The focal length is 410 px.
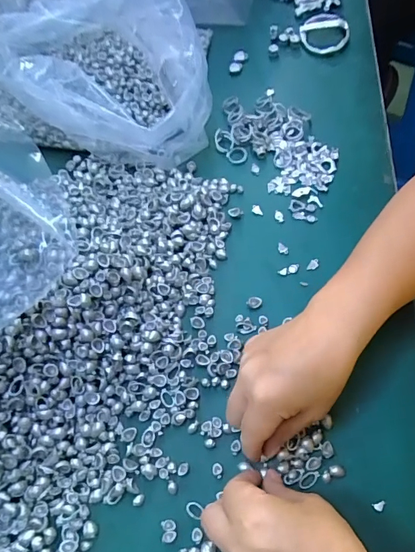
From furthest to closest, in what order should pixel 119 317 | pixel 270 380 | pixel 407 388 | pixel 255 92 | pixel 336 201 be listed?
pixel 255 92, pixel 336 201, pixel 119 317, pixel 407 388, pixel 270 380

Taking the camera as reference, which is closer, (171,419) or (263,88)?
(171,419)

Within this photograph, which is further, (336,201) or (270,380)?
(336,201)

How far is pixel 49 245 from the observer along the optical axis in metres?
0.400

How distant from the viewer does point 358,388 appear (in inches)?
12.46

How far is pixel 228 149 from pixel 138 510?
14.29 inches

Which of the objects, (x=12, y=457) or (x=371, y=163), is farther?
(x=371, y=163)

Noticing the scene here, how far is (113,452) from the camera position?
33.0cm

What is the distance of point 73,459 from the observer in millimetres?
328

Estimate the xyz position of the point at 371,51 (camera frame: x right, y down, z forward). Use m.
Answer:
(0.196, -0.250, 0.499)

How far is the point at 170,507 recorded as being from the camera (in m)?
0.301

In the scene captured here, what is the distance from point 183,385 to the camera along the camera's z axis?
1.133 ft

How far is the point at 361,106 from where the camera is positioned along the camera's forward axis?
47.4cm

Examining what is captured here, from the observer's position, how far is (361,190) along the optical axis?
0.420 metres

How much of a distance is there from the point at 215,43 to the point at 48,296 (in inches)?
14.63

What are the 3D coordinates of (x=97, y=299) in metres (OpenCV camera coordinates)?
(-0.087, 0.026, 0.377)

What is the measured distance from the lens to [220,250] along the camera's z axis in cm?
41.1

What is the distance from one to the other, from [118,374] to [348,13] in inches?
19.48

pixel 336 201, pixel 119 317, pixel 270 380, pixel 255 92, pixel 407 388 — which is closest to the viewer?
pixel 270 380

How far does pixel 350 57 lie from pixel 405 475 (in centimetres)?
46.1

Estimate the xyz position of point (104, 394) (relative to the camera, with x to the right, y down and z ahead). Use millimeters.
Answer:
(-81, 103, 353)

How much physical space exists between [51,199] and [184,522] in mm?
329

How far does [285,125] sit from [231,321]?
0.761 feet
